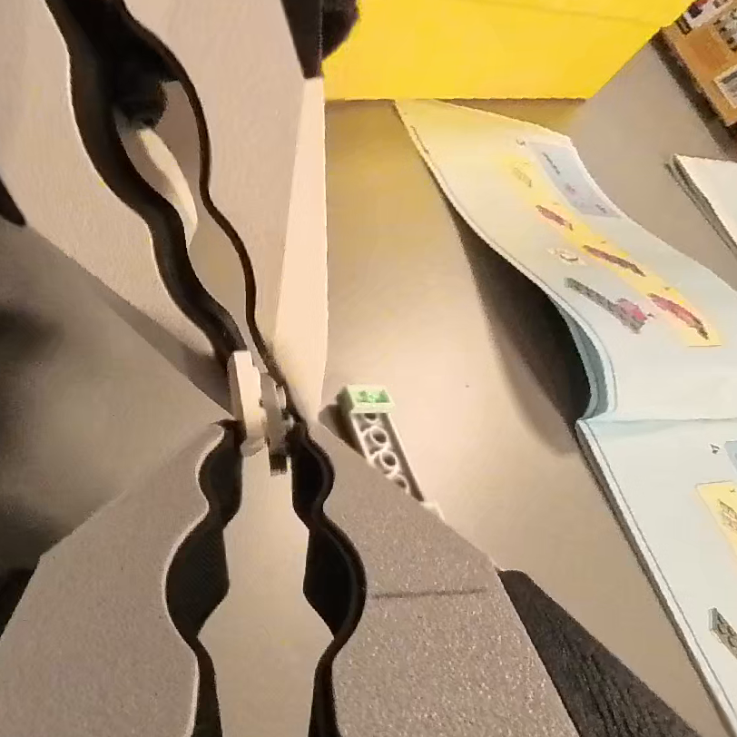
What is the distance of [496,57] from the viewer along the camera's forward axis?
1.270 ft

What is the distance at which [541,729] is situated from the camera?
72 mm

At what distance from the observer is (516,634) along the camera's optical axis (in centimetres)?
8.5

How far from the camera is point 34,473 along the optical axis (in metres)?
0.158

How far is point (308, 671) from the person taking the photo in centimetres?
16.4

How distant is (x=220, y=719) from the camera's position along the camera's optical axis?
141 mm

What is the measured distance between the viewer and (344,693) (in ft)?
0.242

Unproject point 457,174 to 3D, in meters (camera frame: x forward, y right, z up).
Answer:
(0.356, 0.036, 0.081)

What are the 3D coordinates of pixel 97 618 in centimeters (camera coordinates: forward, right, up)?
(8.1, -3.3, -3.0)

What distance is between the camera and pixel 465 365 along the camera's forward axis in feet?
0.894

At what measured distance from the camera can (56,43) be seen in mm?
131
